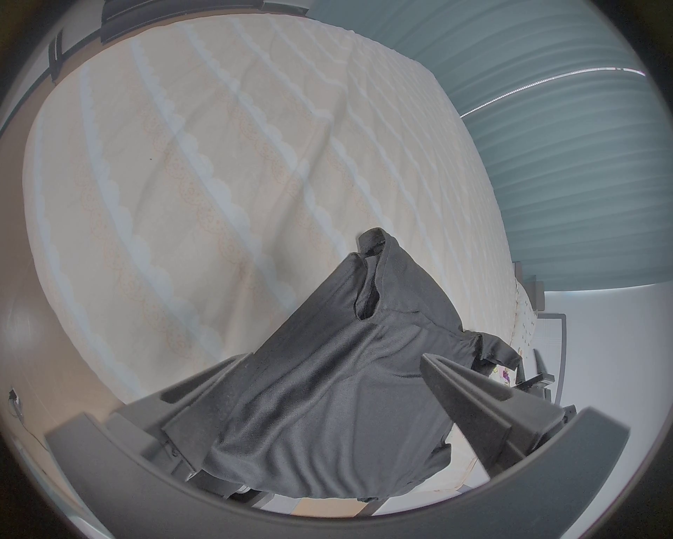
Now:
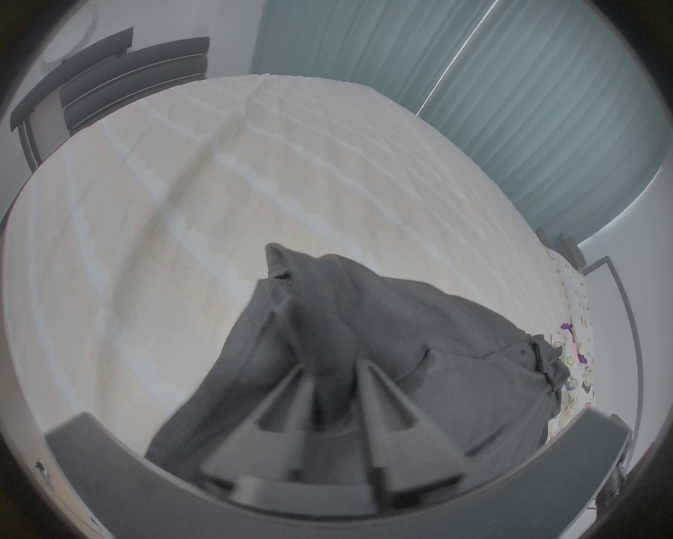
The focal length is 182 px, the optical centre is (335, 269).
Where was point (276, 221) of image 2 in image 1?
[367, 215]
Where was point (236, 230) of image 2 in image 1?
[346, 215]
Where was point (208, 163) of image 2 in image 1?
[326, 145]
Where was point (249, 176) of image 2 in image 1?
[353, 171]
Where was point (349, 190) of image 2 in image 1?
[405, 202]
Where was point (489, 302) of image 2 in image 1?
[453, 301]
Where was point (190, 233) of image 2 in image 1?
[319, 208]
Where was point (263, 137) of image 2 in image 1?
[360, 129]
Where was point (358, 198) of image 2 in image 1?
[409, 210]
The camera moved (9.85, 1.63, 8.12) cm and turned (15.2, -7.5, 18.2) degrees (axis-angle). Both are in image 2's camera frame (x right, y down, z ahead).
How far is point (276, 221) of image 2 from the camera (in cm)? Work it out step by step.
Match in image 1: (367, 215)
Lens distortion: small
Without the rotation = (367, 215) rotated by (-15.2, 7.5, -18.2) degrees = (379, 253)
Parallax in x = 379 - 276 = 103 px
Pixels from centre = 379 - 335 = 44 px
Depth = (focal length * move right - pixels from centre * move ahead) / parallax = (182 * 9.85 - 44 * 8.12) / 103 = (1792.7 - 357.28) / 103 = 1435.42 / 103 = 13.9 cm
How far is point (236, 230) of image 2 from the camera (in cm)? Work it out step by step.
Match in image 1: (346, 215)
Lens distortion: too large to triangulate
Depth ~ 11.9 cm
